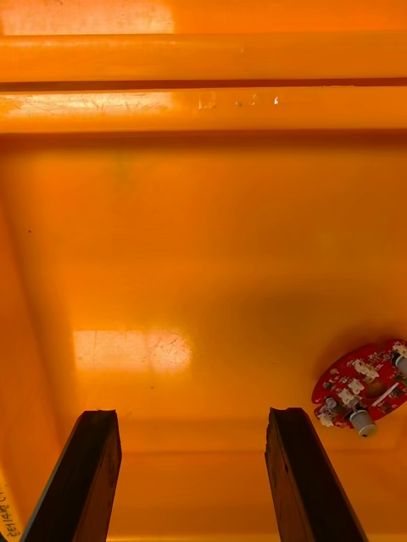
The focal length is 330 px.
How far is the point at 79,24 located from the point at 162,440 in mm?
305

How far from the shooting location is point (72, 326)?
0.24 m

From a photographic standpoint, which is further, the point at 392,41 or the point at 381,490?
the point at 381,490

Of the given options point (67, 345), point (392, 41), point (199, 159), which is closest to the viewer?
point (392, 41)

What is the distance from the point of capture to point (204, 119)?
0.13 m

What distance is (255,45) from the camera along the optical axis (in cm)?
12.1

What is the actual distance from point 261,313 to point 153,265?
84mm

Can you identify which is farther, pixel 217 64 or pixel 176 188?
pixel 176 188

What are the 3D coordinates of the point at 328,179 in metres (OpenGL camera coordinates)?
(0.080, 0.050, -0.198)

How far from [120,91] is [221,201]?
0.09 metres

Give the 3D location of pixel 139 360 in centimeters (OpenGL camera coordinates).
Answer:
(-4.3, -7.4, -25.4)

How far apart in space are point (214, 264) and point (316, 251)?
6.7 cm

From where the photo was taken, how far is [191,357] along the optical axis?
0.25 meters

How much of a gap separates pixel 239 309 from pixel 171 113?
0.14 m

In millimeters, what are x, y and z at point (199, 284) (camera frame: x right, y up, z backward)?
(3, -15, -227)

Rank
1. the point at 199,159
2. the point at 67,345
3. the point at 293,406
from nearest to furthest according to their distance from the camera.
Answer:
the point at 199,159, the point at 67,345, the point at 293,406

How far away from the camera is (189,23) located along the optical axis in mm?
171

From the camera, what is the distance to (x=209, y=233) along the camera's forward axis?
213mm

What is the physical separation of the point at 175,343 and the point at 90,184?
4.98 inches

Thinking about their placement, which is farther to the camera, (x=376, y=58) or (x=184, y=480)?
(x=184, y=480)

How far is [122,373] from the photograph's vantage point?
0.26m

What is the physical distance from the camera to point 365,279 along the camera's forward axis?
0.23m

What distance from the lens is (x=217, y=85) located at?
0.415ft
